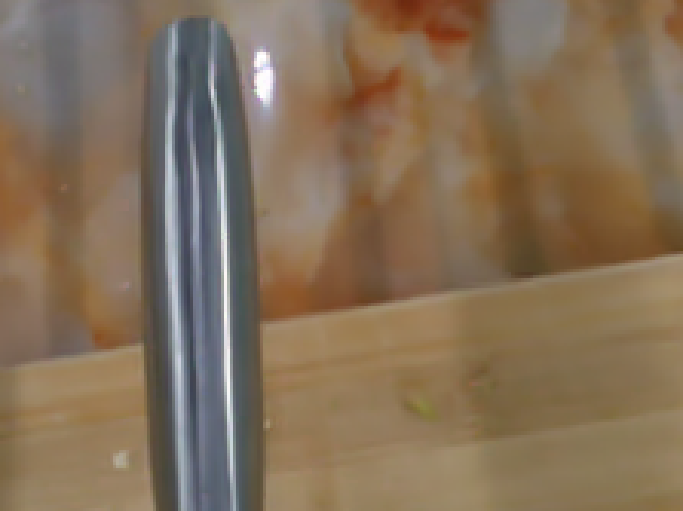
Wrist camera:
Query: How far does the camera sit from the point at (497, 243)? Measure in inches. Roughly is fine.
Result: 15
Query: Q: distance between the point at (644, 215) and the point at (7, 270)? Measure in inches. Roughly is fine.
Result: 7
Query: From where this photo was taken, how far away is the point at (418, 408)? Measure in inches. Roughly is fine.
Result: 13
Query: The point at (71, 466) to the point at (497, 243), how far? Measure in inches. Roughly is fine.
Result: 5
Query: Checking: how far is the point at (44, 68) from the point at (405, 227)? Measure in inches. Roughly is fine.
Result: 4
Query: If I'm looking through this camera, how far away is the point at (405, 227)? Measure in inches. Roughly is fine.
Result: 15
